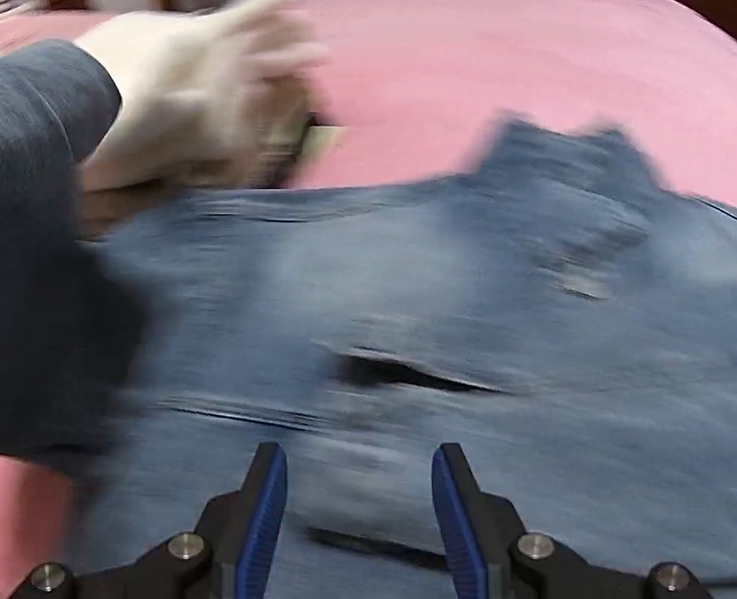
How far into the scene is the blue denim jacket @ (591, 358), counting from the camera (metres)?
0.247
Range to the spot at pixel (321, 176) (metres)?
0.454
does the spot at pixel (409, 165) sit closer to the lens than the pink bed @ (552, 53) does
yes
